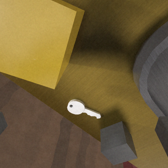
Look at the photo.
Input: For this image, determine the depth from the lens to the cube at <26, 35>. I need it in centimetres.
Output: 7.1 centimetres
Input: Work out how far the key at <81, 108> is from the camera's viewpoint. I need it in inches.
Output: 5.9 inches
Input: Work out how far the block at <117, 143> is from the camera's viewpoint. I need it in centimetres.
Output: 13.9 centimetres
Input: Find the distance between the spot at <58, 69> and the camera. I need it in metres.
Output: 0.079 metres
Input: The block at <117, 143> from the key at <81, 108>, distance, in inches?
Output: 2.2 inches
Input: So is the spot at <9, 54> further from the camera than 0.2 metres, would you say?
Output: no
